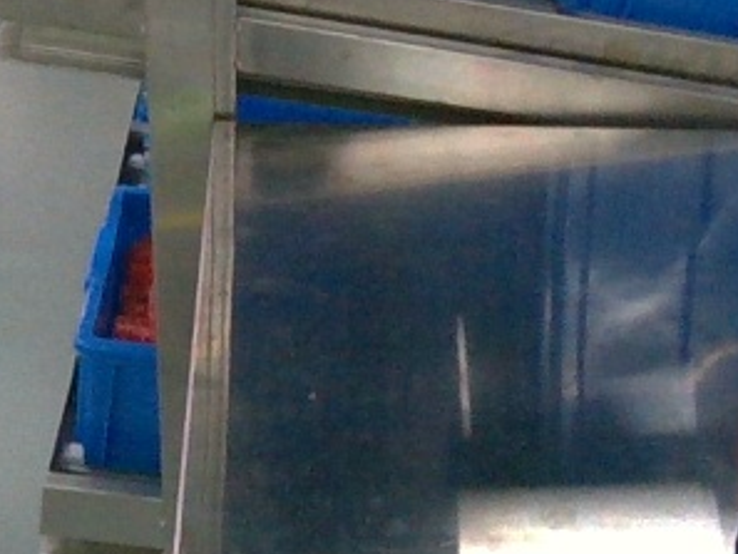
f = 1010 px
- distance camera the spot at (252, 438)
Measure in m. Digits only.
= 0.421
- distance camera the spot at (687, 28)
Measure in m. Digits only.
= 0.851
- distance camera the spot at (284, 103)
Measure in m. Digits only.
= 0.781
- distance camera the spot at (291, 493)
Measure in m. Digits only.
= 0.394
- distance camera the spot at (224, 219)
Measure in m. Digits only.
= 0.596
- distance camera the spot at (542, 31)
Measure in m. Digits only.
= 0.788
